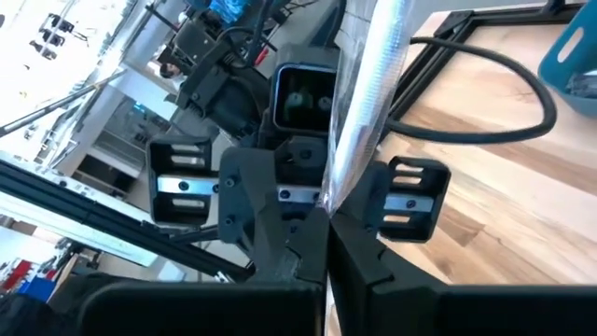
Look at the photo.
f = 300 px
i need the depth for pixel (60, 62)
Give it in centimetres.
407.7 centimetres
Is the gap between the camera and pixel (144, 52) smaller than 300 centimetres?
no
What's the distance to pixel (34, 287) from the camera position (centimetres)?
302.2 centimetres
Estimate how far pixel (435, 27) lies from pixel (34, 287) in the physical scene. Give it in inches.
160.3 inches
